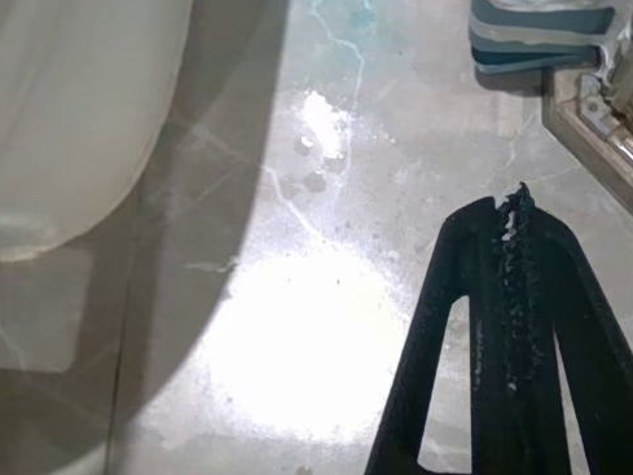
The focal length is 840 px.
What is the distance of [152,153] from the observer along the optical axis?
73.5 cm

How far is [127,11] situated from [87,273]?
0.697 ft

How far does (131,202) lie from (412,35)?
0.914 feet

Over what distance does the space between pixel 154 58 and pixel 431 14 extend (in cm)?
23.9

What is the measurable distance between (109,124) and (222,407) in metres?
0.235

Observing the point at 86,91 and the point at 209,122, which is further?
the point at 209,122

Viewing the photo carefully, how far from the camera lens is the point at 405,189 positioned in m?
0.701

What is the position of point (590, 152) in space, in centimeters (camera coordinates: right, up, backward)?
(22.3, 7.0, -66.3)

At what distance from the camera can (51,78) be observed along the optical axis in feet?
1.933

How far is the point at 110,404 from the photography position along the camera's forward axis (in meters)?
0.688

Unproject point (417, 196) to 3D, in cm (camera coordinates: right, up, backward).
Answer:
(8.6, 3.5, -69.7)

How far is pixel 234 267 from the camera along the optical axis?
702 millimetres

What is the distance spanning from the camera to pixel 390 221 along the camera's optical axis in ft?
2.280

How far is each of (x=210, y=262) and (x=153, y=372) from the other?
99 mm

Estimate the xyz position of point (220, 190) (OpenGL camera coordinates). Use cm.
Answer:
(-7.7, 3.9, -72.0)

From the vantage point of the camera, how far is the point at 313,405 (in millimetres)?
663

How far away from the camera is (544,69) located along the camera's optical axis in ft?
2.275

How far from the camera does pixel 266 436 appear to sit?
66.2 centimetres

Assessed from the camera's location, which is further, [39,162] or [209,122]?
[209,122]

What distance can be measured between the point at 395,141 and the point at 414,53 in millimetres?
83
